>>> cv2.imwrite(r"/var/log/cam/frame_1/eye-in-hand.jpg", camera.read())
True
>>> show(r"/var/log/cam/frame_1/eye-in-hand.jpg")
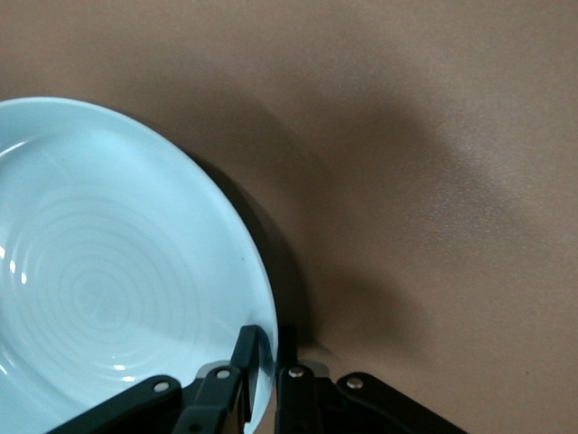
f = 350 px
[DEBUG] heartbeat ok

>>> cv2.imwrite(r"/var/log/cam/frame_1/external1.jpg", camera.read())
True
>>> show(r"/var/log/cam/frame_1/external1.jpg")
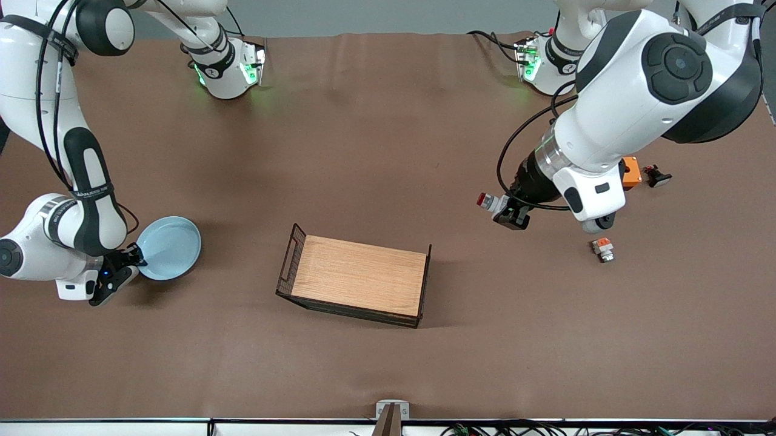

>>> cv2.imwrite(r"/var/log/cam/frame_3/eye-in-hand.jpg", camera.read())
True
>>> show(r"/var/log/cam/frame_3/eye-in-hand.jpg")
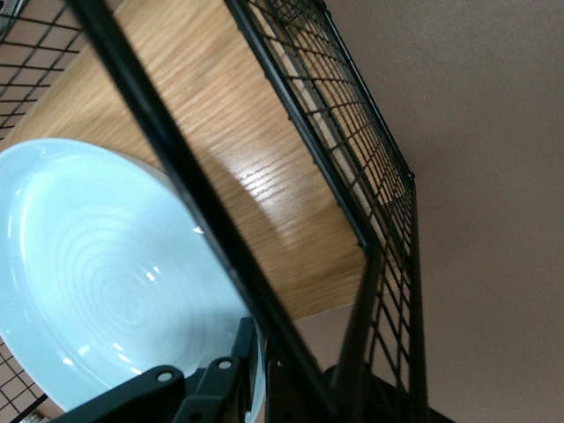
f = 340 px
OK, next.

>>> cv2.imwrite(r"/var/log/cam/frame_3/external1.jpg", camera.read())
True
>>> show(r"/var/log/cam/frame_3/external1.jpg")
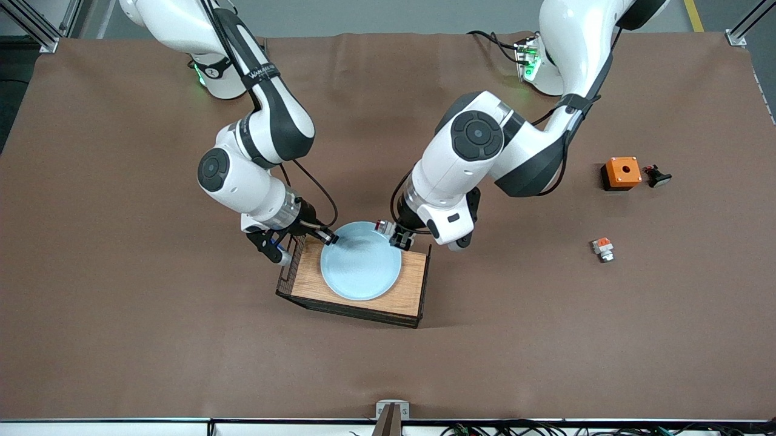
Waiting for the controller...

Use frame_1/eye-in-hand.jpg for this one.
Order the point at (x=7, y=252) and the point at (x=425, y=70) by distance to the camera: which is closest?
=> the point at (x=425, y=70)
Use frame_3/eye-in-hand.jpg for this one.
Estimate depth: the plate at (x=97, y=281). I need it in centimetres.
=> 20.0 centimeters
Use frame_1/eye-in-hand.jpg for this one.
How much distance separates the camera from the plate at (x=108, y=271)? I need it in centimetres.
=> 16.4 centimeters
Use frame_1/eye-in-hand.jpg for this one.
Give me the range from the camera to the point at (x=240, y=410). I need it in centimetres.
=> 11.8 centimeters
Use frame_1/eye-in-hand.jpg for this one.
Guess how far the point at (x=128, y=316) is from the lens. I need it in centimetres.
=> 16.7 centimeters
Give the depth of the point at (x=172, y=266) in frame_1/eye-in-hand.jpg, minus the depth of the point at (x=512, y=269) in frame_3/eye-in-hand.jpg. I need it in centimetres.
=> -11.0 centimeters
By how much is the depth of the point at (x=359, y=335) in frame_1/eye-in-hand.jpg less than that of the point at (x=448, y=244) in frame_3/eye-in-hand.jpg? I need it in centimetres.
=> 12.8 centimeters
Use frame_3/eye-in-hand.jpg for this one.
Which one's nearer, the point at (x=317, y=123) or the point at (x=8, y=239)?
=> the point at (x=317, y=123)
